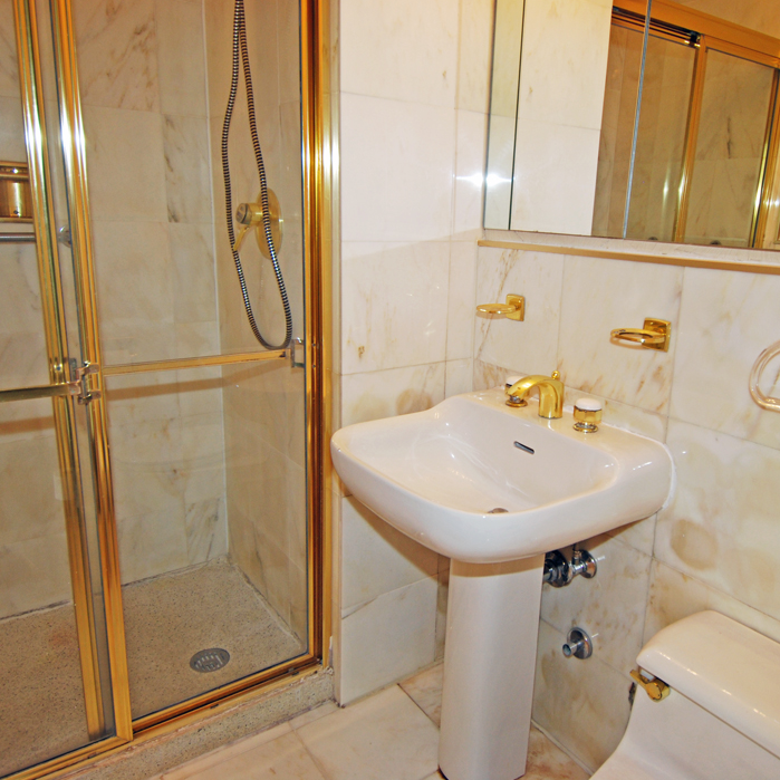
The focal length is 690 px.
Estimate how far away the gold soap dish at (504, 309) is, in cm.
162.7
